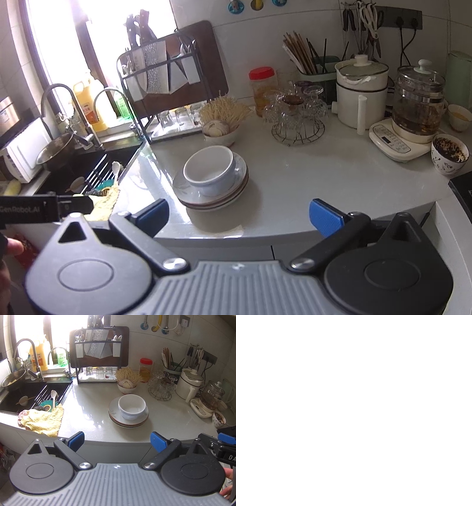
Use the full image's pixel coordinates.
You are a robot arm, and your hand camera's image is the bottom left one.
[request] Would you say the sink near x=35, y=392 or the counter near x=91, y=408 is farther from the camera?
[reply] My answer is the sink.
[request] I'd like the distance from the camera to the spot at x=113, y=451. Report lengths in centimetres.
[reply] Maybe 48.2 centimetres.
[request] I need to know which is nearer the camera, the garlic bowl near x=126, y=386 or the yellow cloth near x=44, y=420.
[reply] The yellow cloth is the nearer one.
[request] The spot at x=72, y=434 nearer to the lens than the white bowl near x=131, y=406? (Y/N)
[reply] Y
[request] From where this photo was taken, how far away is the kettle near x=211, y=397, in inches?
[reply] Its depth is about 20.1 inches.
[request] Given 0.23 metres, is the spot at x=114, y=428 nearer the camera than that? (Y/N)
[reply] N
